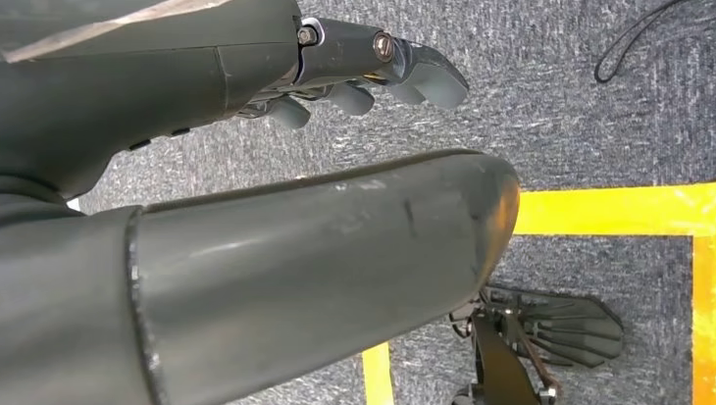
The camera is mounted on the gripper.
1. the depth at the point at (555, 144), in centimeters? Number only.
55.6
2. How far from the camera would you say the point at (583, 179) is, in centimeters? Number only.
54.5
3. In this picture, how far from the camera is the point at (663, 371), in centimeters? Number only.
53.2
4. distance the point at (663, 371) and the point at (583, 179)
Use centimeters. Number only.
25.8
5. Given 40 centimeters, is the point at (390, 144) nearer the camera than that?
no
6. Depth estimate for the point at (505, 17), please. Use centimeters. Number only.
56.4
